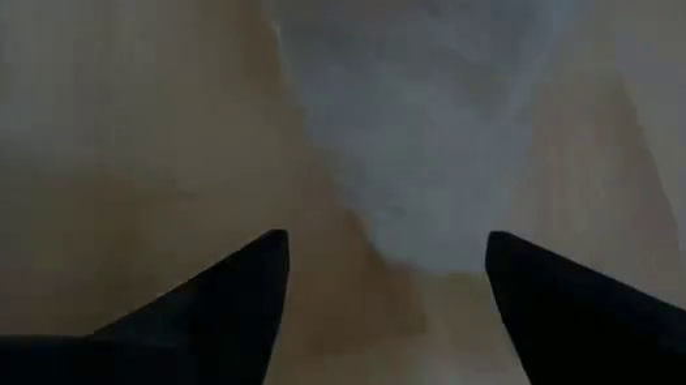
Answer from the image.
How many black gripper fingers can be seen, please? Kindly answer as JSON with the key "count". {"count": 2}
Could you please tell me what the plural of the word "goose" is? The plural of "goose" is "geese".
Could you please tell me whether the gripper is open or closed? Open
The sheet seen at 423,120 within 100mm of the fingers' ends? Yes or no? Yes
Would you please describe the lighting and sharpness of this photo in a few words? Very dim and blurry
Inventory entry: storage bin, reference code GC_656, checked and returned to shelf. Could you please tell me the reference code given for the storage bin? The storage bin's reference code is GC_656.
